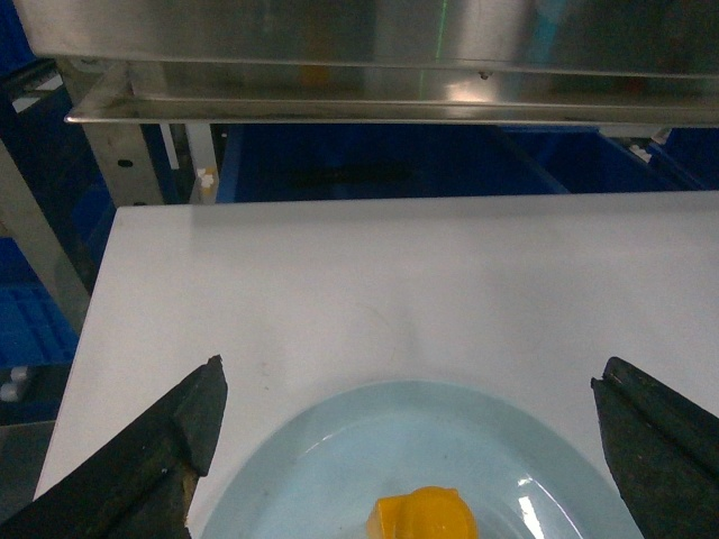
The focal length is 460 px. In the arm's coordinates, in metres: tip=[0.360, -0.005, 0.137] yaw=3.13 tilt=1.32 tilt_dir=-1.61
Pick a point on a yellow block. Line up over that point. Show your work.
Yellow block: at (425, 514)
Where the gripper would land: (374, 505)
Error right in the image ≈ 0.015 m
Error up in the image ≈ -0.007 m
Image right, in the arm's axes = (cos(yaw), sin(yaw)) = (cos(3.13), sin(3.13)) = (-1.000, 0.012)
Image up, in the arm's axes = (-sin(yaw), cos(yaw)) = (-0.012, -1.000)
Move = error right × image right + error up × image up = 0.015 × (-1.000, 0.012) + (-0.007) × (-0.012, -1.000) = (-0.015, 0.007) m
New position = tip + move = (0.360, -0.005) + (-0.015, 0.007) = (0.345, 0.002) m
Length of the move = √((-0.015)² + 0.007²) = 0.017 m
Lined up before the move (within 0.02 m)? 0.017 < 0.02, so yes
